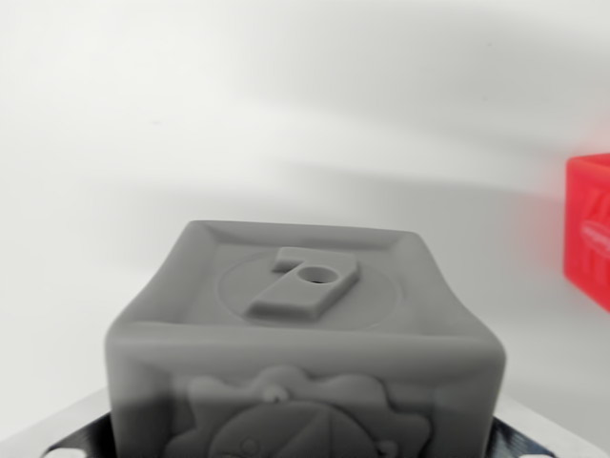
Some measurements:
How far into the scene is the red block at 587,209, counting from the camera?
roughly 189mm
